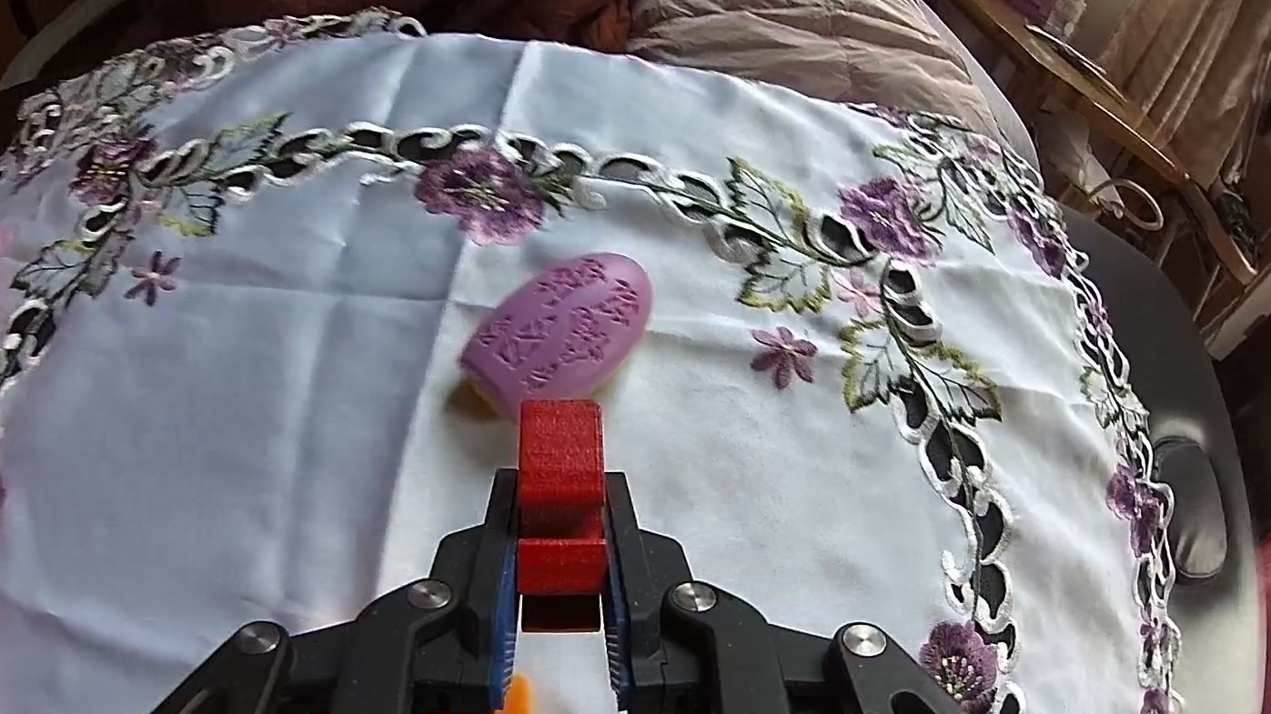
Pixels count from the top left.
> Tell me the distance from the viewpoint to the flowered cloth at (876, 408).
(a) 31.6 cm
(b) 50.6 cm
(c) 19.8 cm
c
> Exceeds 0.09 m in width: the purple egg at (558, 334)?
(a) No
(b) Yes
a
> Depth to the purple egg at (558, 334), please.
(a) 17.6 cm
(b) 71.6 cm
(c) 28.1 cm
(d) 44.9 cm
a
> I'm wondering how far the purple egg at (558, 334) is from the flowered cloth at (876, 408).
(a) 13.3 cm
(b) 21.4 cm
a
